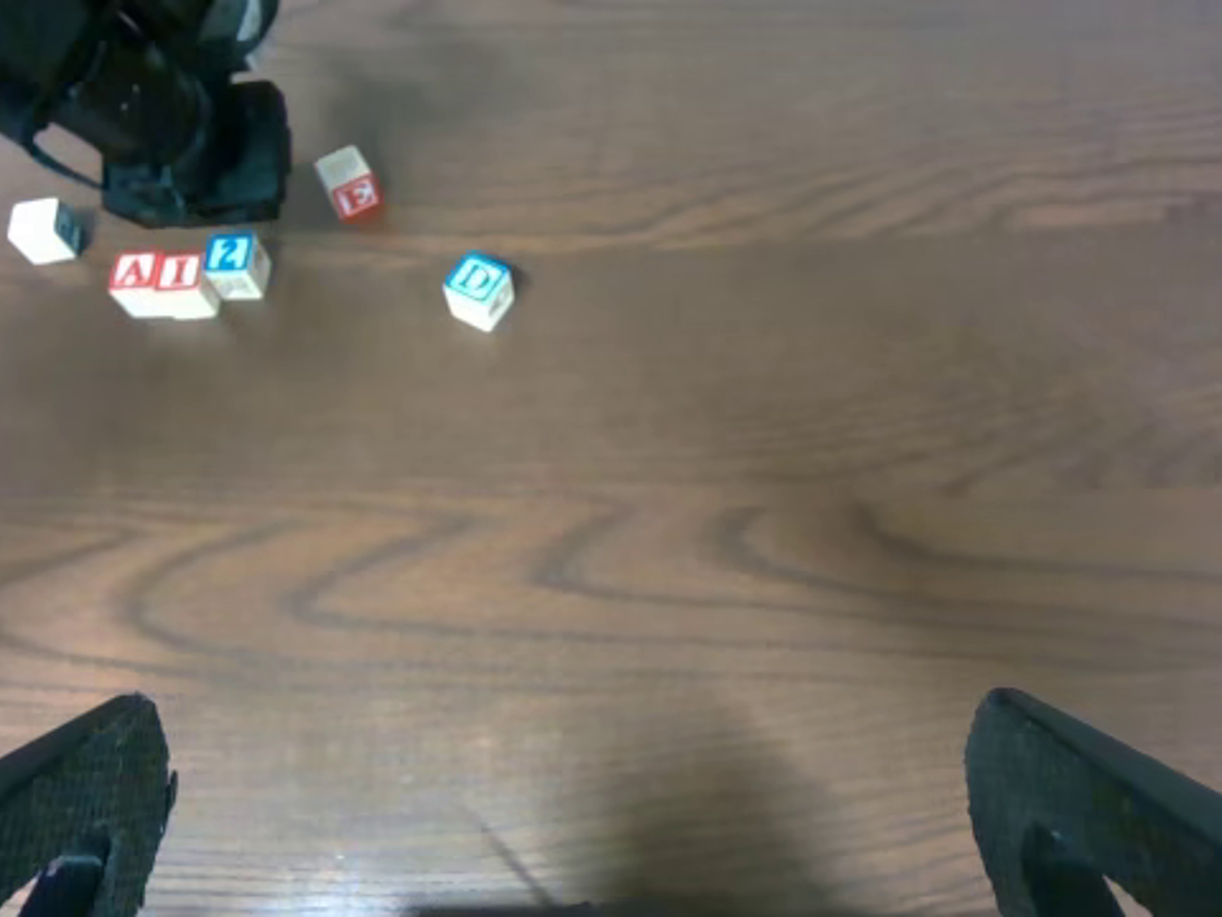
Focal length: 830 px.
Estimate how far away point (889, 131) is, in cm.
55.6
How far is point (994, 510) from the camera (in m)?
0.439
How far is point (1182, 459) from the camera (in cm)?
44.3
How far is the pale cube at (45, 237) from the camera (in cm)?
54.5
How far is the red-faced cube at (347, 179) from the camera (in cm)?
52.5
